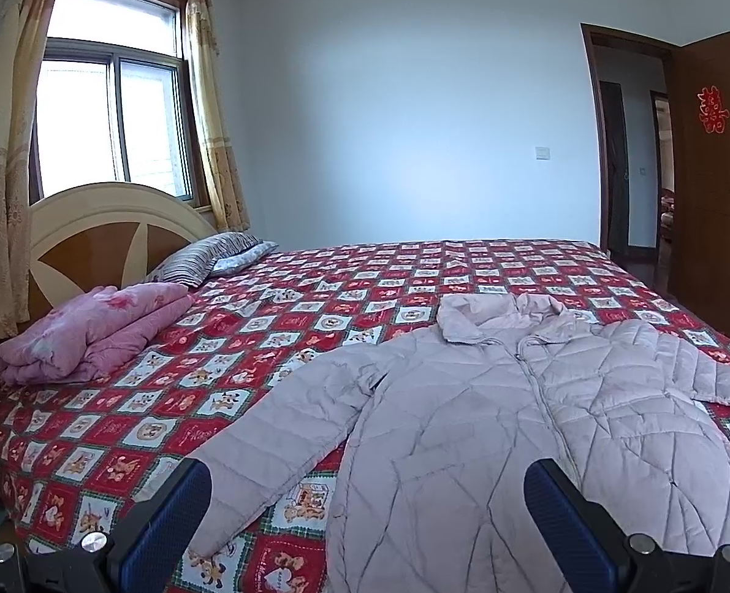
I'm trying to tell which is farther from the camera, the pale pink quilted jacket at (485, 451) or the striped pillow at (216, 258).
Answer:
The striped pillow
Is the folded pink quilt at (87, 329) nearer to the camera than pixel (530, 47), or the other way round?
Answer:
The folded pink quilt at (87, 329)
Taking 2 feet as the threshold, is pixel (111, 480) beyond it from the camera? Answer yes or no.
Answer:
No
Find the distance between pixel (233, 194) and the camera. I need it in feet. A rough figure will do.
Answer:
Roughly 7 feet
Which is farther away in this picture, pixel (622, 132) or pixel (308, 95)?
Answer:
Pixel (622, 132)
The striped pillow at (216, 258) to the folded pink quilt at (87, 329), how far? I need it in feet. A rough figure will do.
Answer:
Roughly 3 feet
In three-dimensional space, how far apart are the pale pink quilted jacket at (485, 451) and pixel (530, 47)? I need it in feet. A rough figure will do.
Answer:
Roughly 9 feet
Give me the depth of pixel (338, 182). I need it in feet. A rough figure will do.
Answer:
Roughly 8 feet
